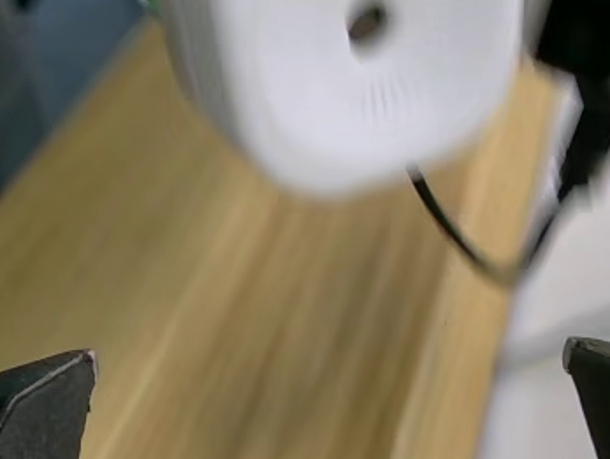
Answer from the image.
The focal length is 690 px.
If you stretched a string from the point at (185,421) straight to the point at (486,451), how long would it be?
=> 0.209 meters
Measure the point at (415,393) to the point at (220,271), straight line.
=> 0.132 meters
Let me know the depth of the point at (475,58).
=> 0.135 meters
What is the true 3D distance from the point at (475,58) to the point at (310,64)?
=> 0.035 meters
What's the camera depth reading for the point at (185,421)?
=> 0.295 meters
Work out how far the point at (454,72) is from the camera's viewpoint.
=> 0.135 meters
How far from the camera would you say the point at (220,271) is?
=> 0.340 meters
